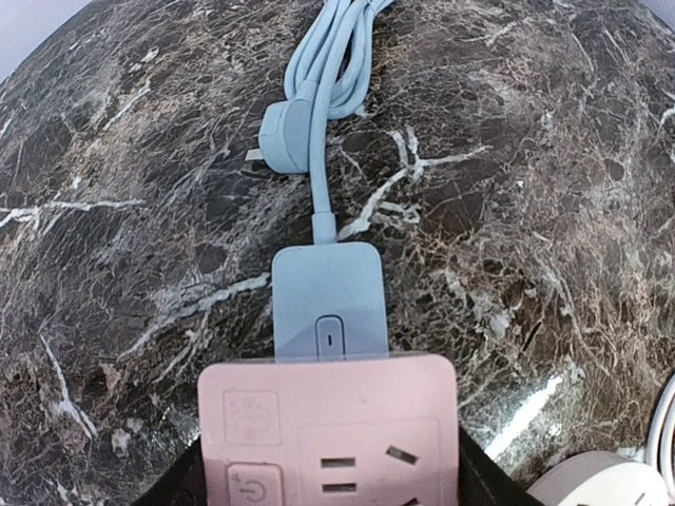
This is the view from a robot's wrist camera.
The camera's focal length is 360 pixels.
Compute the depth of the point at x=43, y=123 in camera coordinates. About 8.4 inches.
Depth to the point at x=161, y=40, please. Its depth is about 8.8 inches.
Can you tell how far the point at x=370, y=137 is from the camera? The depth is 7.4 inches.
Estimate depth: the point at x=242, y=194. 7.2 inches from the camera.
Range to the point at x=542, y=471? Estimated at 5.4 inches.
